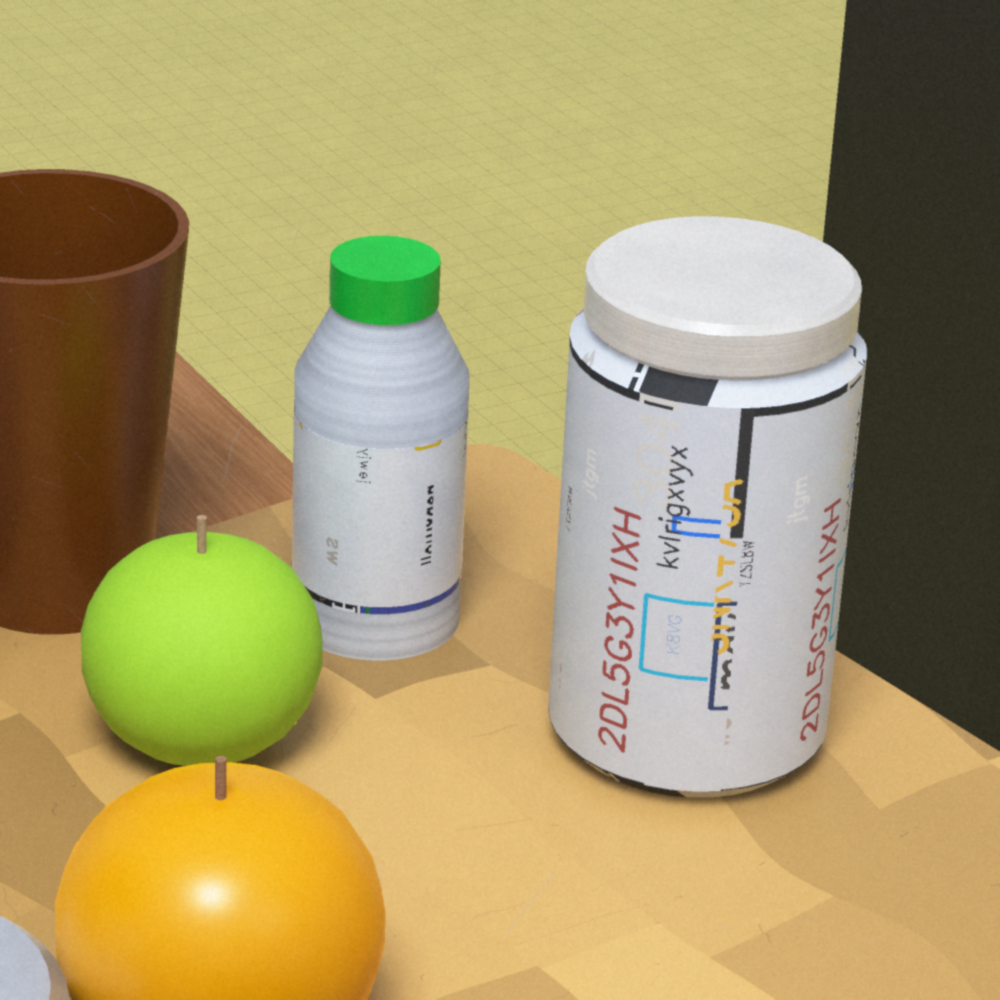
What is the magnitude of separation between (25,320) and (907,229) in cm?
120.1

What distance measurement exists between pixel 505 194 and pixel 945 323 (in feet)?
3.189

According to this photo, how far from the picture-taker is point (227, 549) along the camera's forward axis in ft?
2.771

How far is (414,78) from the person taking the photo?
3.136m

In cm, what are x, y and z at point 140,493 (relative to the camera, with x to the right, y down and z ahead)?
(-10.0, -0.2, 90.5)

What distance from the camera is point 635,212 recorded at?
2874 mm

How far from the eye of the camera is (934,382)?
2.000 metres

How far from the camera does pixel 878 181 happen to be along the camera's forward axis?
6.587 ft

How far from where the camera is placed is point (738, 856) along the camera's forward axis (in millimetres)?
834

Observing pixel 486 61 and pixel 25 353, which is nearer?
pixel 25 353

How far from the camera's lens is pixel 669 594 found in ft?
2.696

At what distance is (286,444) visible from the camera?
2459mm

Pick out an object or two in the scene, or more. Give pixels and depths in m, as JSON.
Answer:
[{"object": "jar", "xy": [705, 503], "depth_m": 0.808}]

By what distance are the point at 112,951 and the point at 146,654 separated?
131mm

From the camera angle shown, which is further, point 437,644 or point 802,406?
point 437,644

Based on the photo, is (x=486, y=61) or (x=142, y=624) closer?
(x=142, y=624)

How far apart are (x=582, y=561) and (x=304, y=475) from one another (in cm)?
9.8

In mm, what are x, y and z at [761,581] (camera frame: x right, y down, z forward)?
(66, 21, 821)
